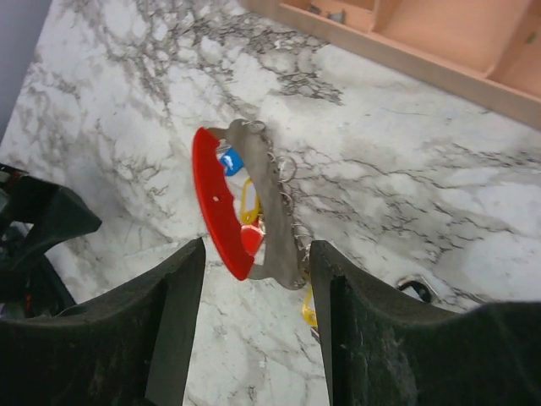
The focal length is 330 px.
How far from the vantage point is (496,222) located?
0.696ft

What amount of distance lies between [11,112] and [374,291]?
29.62 inches

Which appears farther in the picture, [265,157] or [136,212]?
[136,212]

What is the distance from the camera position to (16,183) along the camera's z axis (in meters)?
0.316

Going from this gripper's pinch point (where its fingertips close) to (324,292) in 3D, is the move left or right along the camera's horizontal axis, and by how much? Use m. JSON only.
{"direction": "right", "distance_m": 0.026}

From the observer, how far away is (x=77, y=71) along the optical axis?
0.481m

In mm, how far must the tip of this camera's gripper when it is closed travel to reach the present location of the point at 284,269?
133

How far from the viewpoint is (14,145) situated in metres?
0.567

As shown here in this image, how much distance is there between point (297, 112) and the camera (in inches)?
11.50

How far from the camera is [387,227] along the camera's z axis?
0.809 feet

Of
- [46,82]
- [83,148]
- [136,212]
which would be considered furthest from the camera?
[46,82]

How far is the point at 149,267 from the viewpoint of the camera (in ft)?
1.226

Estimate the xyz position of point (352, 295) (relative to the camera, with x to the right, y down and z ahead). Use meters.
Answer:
(0.020, 0.023, 0.085)

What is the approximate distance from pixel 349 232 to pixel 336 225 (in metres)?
0.012

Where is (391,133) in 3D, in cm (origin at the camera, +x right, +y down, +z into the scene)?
(9.0, -5.4, 25.0)

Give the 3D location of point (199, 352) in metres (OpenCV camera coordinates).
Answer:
(-0.071, 0.146, 0.328)

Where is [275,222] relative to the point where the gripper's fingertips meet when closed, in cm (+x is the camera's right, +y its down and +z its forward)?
(1.0, -0.3, 13.4)

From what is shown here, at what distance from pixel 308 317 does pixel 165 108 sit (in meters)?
0.275

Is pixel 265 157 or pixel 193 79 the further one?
pixel 193 79

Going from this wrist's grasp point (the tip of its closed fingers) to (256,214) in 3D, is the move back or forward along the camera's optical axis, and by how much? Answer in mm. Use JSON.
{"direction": "forward", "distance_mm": 141}

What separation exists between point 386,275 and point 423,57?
149 mm

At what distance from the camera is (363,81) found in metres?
0.264

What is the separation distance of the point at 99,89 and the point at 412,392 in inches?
19.99

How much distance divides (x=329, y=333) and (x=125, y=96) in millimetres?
411

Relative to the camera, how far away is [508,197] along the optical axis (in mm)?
210

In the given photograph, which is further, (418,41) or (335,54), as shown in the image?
(335,54)

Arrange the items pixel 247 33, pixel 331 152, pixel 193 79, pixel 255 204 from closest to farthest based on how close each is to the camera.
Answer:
pixel 331 152 → pixel 255 204 → pixel 247 33 → pixel 193 79
